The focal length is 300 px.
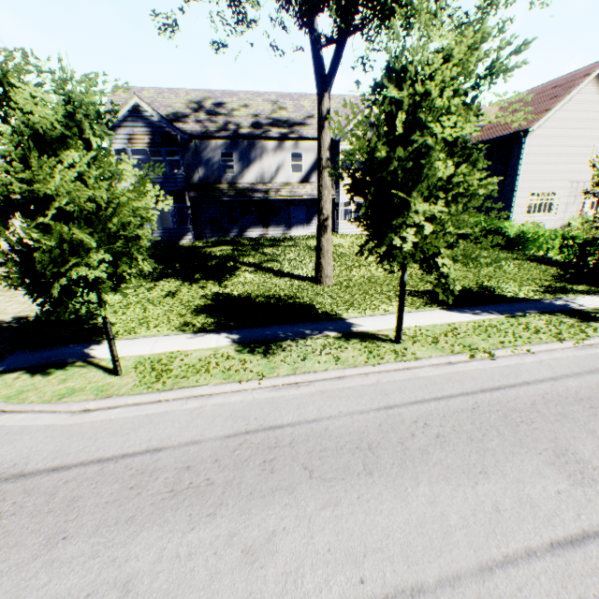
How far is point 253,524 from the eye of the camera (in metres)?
3.71

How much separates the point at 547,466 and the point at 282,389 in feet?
14.9

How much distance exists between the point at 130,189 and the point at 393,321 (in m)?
8.12

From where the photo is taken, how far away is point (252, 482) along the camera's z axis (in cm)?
428

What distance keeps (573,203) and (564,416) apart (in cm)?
2655

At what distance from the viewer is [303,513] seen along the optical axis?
3.83 meters

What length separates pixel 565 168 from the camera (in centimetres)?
2256

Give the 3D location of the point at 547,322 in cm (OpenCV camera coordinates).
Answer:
(772, 71, 930)

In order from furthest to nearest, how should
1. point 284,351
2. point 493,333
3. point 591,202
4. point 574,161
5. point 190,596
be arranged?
point 591,202 → point 574,161 → point 493,333 → point 284,351 → point 190,596

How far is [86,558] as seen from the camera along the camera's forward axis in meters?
3.40

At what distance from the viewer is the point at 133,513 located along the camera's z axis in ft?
12.8

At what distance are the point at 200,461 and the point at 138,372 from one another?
333cm

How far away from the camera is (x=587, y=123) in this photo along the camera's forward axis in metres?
21.8

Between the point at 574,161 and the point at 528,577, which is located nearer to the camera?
the point at 528,577

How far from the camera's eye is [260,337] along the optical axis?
8812 millimetres

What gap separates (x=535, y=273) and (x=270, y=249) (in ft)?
46.0

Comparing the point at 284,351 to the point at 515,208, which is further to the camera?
the point at 515,208

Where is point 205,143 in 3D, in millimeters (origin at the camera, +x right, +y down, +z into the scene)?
(-6502, -10772, 20703)

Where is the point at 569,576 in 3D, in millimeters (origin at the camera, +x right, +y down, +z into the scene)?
(2812, 2880, 3119)

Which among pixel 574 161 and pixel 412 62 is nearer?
pixel 412 62

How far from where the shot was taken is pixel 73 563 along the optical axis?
132 inches

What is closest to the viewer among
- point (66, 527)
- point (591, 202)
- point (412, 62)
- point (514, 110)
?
point (66, 527)

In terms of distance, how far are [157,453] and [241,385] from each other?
202 centimetres
